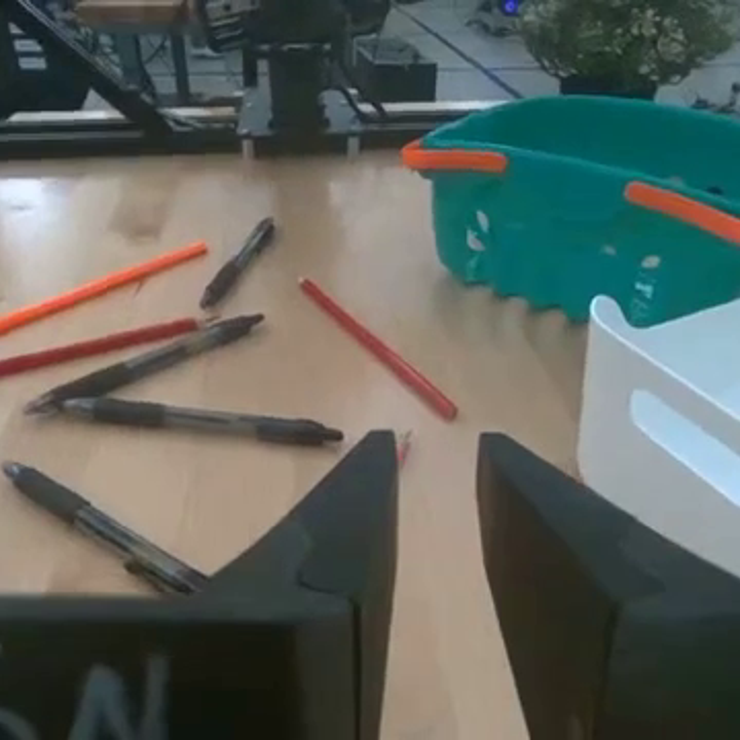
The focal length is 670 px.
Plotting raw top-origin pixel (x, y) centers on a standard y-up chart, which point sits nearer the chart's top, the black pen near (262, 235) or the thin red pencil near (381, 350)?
the thin red pencil
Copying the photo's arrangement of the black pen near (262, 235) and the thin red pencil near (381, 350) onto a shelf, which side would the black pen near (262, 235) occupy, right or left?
left
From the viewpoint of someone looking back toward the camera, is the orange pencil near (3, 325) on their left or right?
right
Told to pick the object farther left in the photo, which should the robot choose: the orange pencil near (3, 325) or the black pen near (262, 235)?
the orange pencil
